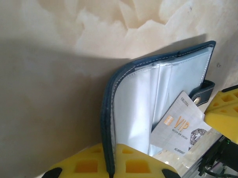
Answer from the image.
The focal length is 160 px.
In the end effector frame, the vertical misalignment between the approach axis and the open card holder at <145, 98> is 23 mm up.
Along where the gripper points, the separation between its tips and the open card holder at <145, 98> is 26 mm.
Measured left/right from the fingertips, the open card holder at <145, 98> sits 23 mm right.
